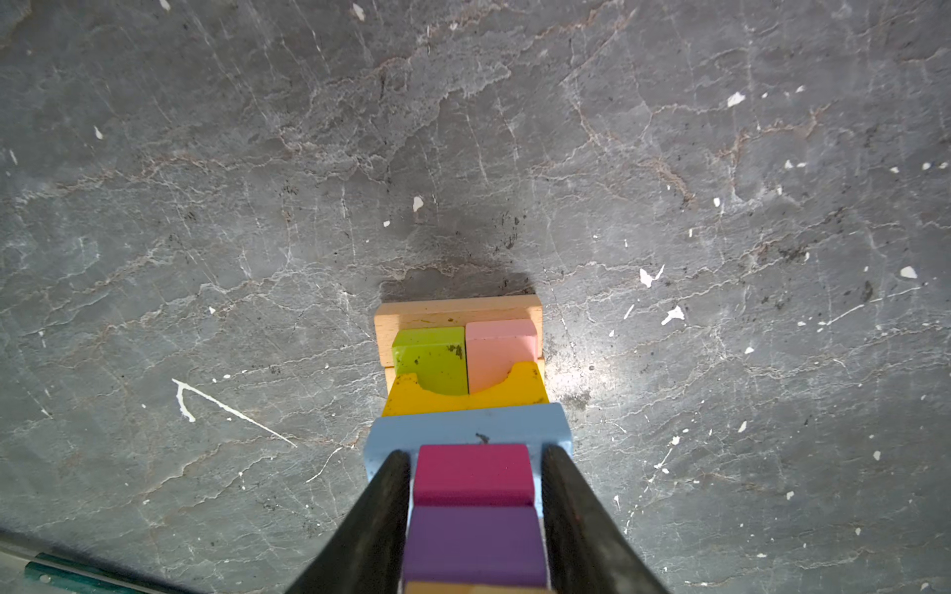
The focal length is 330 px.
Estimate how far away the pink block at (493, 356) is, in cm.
13.3
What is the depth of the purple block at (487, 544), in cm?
7.0
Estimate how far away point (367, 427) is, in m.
0.181
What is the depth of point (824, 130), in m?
0.140
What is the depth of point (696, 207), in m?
0.149
